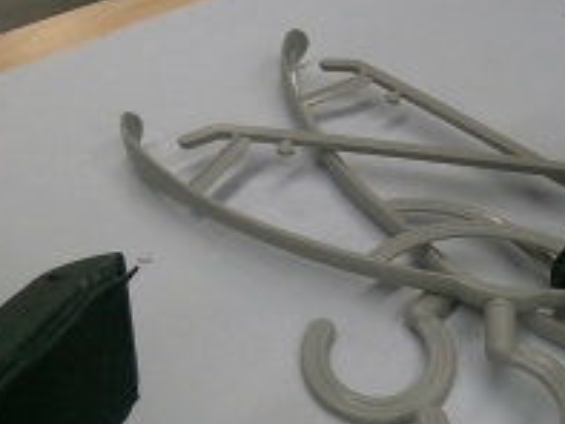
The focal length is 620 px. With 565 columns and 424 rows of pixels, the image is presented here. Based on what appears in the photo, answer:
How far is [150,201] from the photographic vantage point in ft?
1.115

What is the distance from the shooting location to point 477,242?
0.311 meters

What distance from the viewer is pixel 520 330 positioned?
267mm

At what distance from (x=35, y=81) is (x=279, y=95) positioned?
161 mm

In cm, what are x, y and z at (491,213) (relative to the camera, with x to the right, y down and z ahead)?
(10.9, 0.1, 31.5)

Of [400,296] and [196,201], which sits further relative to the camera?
[196,201]

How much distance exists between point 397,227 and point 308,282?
5.4cm

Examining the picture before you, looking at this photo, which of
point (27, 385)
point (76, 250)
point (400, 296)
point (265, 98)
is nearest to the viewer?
point (27, 385)

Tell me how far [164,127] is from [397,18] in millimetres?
221

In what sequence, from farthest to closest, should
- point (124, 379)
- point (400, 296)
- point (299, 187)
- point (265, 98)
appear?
point (265, 98) → point (299, 187) → point (400, 296) → point (124, 379)

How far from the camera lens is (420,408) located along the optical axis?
237 mm

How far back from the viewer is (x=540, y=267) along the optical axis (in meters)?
0.290

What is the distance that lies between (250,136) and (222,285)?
0.327 feet

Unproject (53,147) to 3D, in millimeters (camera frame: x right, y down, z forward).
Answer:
(-132, -37, 377)

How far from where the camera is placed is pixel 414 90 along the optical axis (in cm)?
38.4

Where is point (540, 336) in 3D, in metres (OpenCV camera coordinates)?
(0.115, 0.055, 0.264)

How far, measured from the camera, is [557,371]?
228 mm

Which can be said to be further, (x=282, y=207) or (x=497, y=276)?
(x=282, y=207)

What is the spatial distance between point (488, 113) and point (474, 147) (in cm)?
4.1

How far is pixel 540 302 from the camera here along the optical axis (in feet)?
0.849

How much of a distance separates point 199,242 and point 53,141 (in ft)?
0.412

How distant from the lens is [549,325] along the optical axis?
26.1 centimetres
